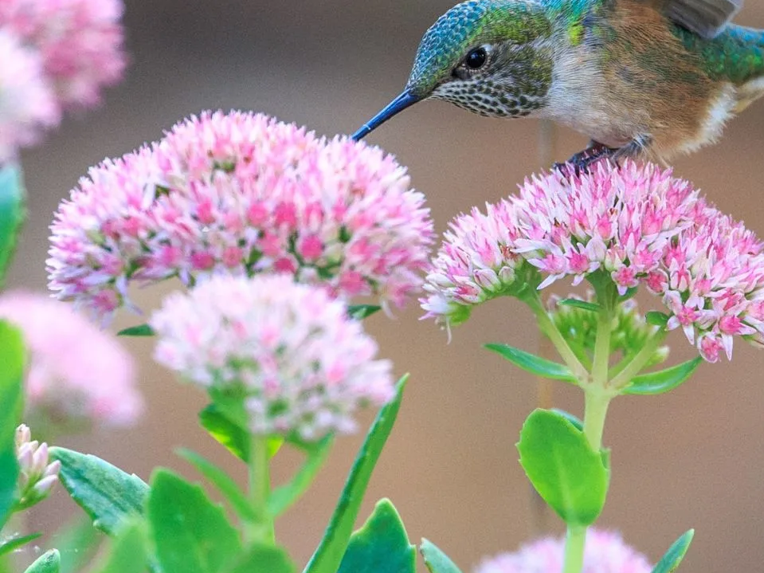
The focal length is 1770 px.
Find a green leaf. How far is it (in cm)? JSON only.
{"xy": [343, 517], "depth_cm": 25.7}
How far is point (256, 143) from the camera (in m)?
0.269
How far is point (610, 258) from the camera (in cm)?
28.9
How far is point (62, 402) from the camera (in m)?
0.388
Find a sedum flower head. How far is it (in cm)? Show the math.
Pixel: (240, 215)
Endpoints: (53, 221), (426, 209)
Size in the image = √((426 - 53)² + (221 - 209)²) = 373 px
True size ≈ 5.6 cm
Depth = focal length · true size / size in the image = 1770 · 5.6 / 373 = 26.6 cm
